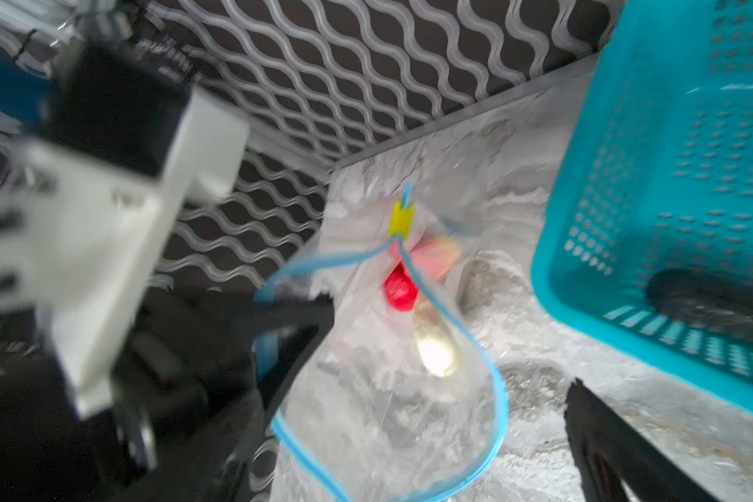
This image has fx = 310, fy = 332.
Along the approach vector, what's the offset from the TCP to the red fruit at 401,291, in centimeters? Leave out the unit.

25.0

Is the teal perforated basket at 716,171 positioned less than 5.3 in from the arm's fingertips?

No

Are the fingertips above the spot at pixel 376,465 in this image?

Yes

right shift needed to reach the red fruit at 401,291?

No

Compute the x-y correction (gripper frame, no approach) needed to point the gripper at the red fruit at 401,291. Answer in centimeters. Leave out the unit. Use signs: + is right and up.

-1.4, -15.1

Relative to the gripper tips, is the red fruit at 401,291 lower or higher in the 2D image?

Higher

